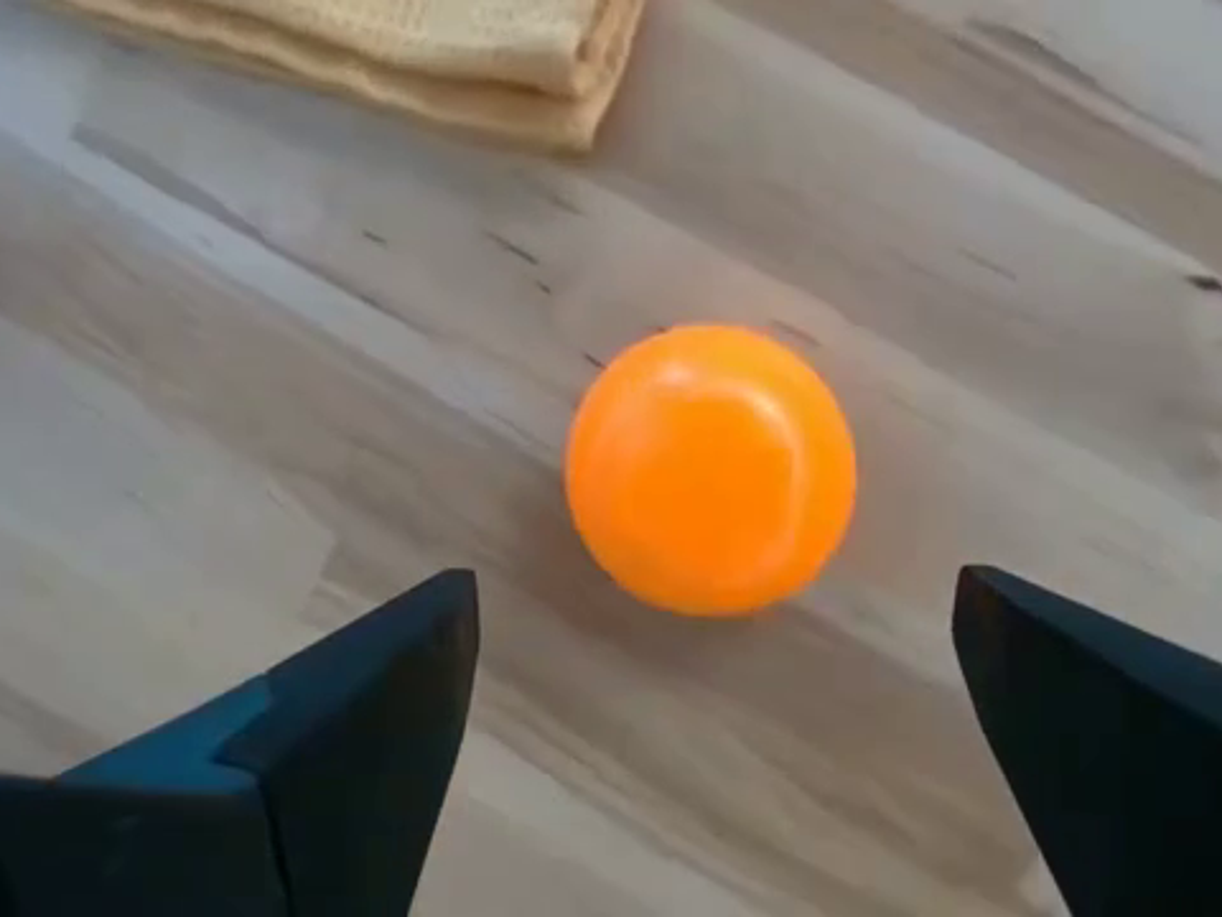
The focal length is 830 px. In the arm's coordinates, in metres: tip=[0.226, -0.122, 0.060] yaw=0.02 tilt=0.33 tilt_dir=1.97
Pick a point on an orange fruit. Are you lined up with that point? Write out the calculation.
Orange fruit: pixel (711, 469)
Spot straight below the gripper: (723, 560)
Offset right in the picture: about -0.002 m
Offset up in the picture: about 0.016 m
Picture right, in the arm's axes = (cos(yaw), sin(yaw)) = (cos(0.02), sin(0.02)) = (1.000, 0.020)
Picture up, in the arm's axes = (-sin(yaw), cos(yaw)) = (-0.020, 1.000)
Move = offset right * picture right + offset up * picture up = -0.002 * (1.000, 0.020) + 0.016 * (-0.020, 1.000) = (-0.002, 0.016) m
Target = tip + move = (0.226, -0.122) + (-0.002, 0.016) = (0.224, -0.106) m
Distance to move = sqrt((-0.002)^2 + 0.016^2) = 0.016 m
Lined up (within 0.02 m)? 0.016 < 0.02, so yes
